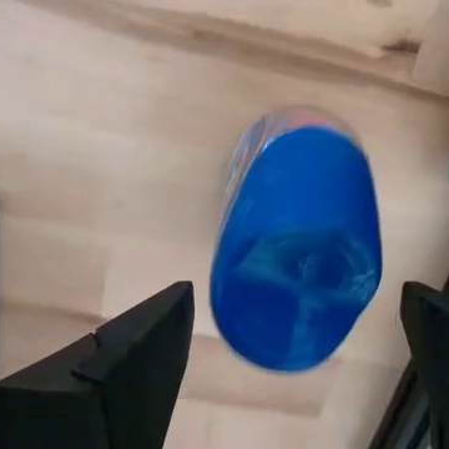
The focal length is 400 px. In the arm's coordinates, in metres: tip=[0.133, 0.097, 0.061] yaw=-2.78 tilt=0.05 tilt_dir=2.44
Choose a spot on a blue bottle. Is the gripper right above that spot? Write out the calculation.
Blue bottle: pixel (296, 250)
Spot straight below the gripper: (303, 296)
Error right in the picture ≈ -0.003 m
Error up in the picture ≈ 0.020 m
Picture right, in the arm's axes = (cos(yaw), sin(yaw)) = (cos(-2.78), sin(-2.78)) = (-0.935, -0.354)
Picture up, in the arm's axes = (-sin(yaw), cos(yaw)) = (0.354, -0.935)
Move = error right · picture right + error up · picture up = -0.003 · (-0.935, -0.354) + 0.020 · (0.354, -0.935) = (0.010, -0.018) m
Target = tip + move = (0.133, 0.097) + (0.010, -0.018) = (0.143, 0.079) m
Distance to move = √(0.010² + (-0.018)²) = 0.021 m
Lined up (within 0.02 m)? 0.021 ≥ 0.02, so no
